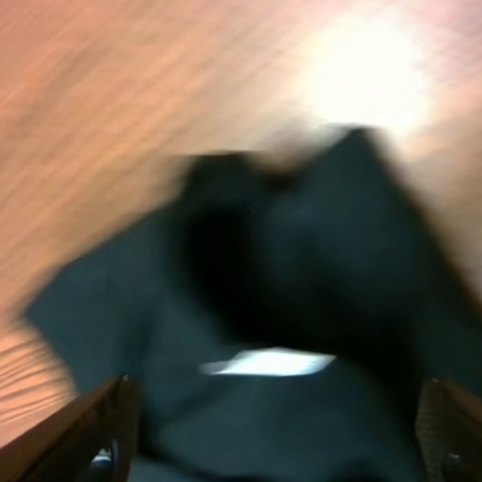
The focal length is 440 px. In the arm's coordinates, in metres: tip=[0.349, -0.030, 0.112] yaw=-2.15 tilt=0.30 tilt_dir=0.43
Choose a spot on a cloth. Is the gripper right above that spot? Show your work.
Cloth: at (291, 260)
Going straight down, the gripper lands at: (338, 260)
Gap right in the picture ≈ -0.021 m
Gap up in the picture ≈ -0.001 m
Picture right, in the arm's axes = (cos(yaw), sin(yaw)) = (cos(-2.15), sin(-2.15)) = (-0.547, -0.837)
Picture up, in the arm's axes = (-sin(yaw), cos(yaw)) = (0.837, -0.547)
Move = gap right × picture right + gap up × picture up = -0.021 × (-0.547, -0.837) + (-0.001) × (0.837, -0.547) = (0.011, 0.018) m
Goal = tip + move = (0.349, -0.030) + (0.011, 0.018) = (0.360, -0.012) m
Length of the move = √(0.011² + 0.018²) = 0.021 m
Lined up (within 0.02 m)? 0.021 ≥ 0.02, so no
